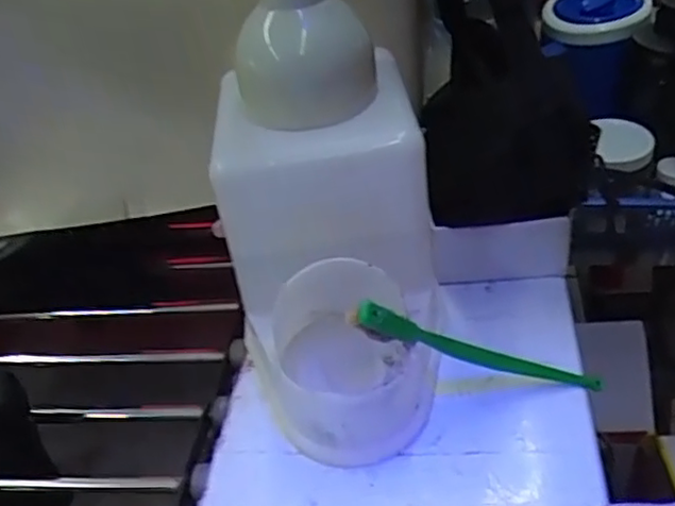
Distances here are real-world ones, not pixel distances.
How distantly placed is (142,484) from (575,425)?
0.288m

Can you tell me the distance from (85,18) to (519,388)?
37.7 cm

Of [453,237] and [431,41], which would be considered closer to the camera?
[453,237]

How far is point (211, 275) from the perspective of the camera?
680 millimetres

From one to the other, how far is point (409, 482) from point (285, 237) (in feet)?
0.540

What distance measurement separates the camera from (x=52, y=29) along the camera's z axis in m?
0.486

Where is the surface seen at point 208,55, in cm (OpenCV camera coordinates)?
(-9.2, -14.2, 50.8)

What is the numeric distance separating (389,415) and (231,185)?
17.0 cm

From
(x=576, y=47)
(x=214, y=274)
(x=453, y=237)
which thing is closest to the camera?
(x=453, y=237)

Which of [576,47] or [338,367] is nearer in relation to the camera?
[338,367]

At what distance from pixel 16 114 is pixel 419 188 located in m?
0.319

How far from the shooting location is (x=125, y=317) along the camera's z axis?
627 millimetres

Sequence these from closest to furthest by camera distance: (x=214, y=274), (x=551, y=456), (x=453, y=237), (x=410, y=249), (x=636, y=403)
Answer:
(x=551, y=456) < (x=410, y=249) < (x=453, y=237) < (x=214, y=274) < (x=636, y=403)

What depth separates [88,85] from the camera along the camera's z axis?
1.730ft

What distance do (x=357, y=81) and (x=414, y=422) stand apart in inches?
8.58

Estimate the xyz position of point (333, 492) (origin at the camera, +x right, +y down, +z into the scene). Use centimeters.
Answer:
(-0.3, 14.2, 41.9)

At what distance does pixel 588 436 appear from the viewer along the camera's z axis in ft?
1.409

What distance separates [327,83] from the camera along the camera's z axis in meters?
0.442

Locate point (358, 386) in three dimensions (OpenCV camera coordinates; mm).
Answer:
(13, 83, 441)

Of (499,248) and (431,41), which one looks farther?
(431,41)

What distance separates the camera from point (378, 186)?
0.436 meters

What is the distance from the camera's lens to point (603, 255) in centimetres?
87.9

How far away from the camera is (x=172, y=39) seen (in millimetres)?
491
